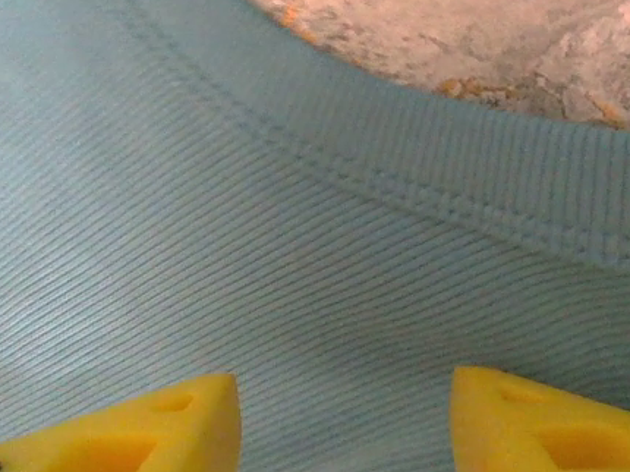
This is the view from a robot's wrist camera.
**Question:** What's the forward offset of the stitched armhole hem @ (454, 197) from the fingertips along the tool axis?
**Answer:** 7 mm.

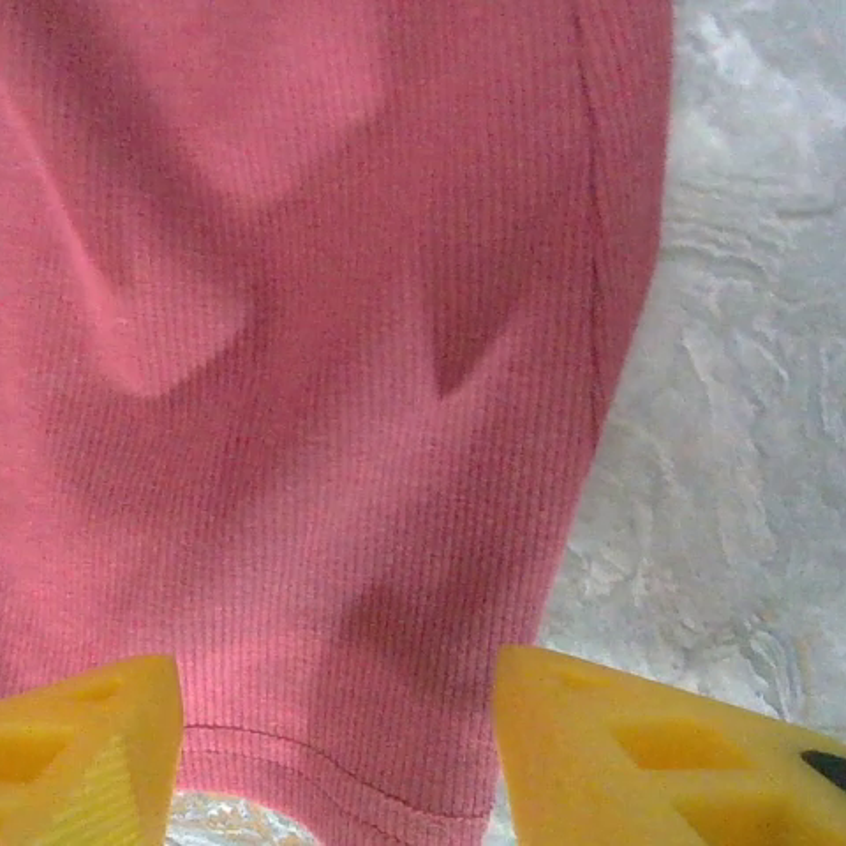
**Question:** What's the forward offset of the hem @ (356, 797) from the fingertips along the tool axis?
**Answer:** 13 mm.

